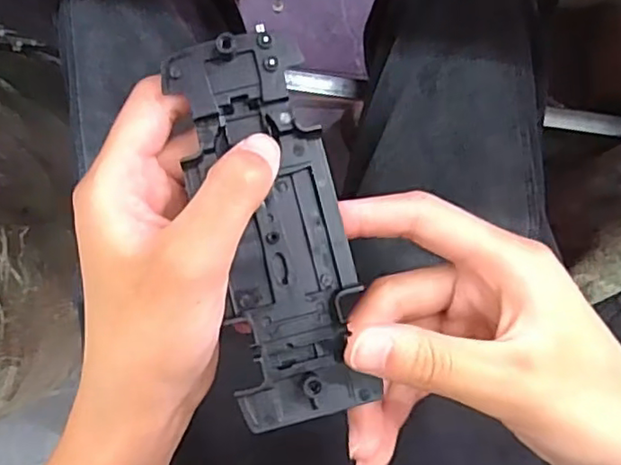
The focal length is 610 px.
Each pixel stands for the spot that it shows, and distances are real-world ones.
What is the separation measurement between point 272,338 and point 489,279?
0.073 m

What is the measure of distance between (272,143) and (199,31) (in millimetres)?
287

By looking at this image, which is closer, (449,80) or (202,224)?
(202,224)

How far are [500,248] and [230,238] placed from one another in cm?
8.7

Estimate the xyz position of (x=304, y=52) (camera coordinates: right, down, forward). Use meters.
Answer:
(-0.011, -0.283, 0.948)

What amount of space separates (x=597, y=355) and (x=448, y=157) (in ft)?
0.877

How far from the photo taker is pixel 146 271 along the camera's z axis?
0.176m

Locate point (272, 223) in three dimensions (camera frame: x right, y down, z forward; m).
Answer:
(-0.013, -0.003, 0.201)

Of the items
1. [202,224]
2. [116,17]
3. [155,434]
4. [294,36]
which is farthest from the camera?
[294,36]

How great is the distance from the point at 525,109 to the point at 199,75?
1.053ft

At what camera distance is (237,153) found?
185mm

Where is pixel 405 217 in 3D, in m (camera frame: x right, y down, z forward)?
(0.032, -0.005, 0.206)

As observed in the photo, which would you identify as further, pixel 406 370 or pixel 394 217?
pixel 394 217

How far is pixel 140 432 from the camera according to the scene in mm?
190

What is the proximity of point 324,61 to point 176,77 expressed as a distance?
2.586ft

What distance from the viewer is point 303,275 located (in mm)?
203

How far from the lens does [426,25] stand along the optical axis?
0.453 metres

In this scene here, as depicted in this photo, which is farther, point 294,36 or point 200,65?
point 294,36

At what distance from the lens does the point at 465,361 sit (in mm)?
183

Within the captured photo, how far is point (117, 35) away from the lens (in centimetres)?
41.4

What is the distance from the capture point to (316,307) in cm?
20.2

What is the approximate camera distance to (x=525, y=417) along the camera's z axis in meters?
0.185

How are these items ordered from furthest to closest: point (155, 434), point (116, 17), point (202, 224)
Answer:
1. point (116, 17)
2. point (155, 434)
3. point (202, 224)
